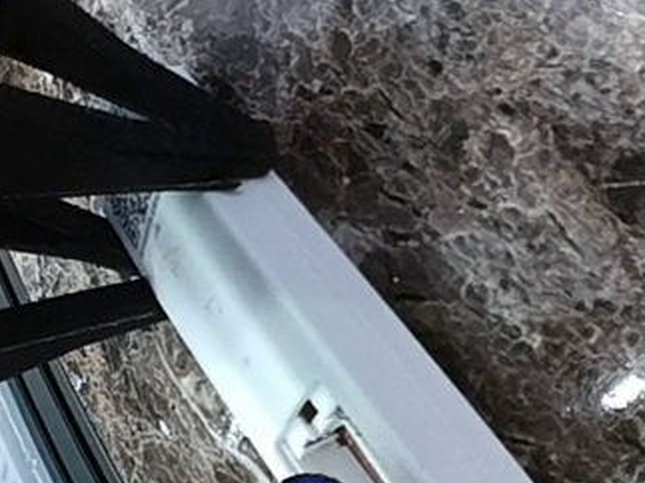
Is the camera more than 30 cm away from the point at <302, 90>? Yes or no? No.
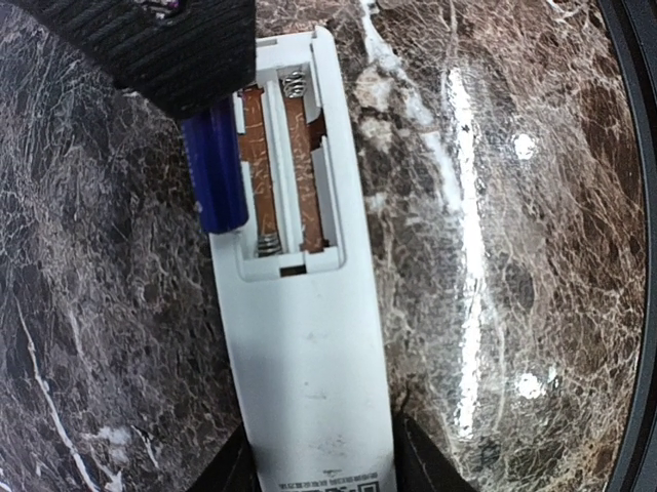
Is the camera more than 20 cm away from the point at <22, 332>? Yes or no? No.
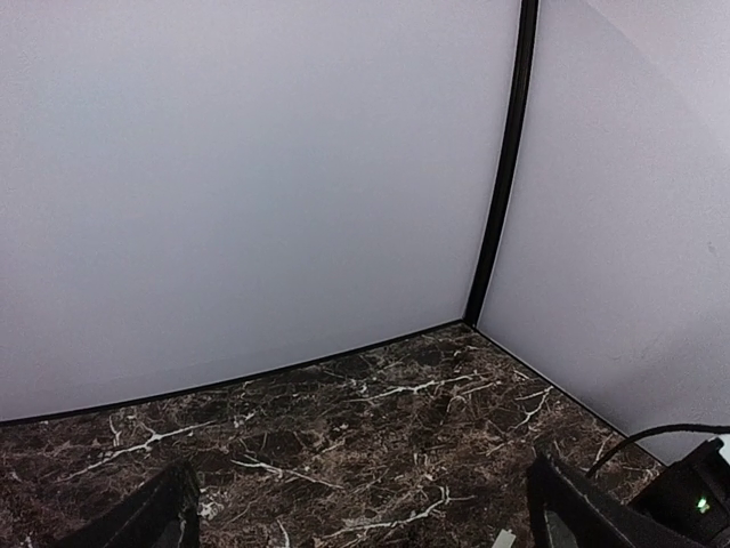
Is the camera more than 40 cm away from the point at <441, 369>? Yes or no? Yes.
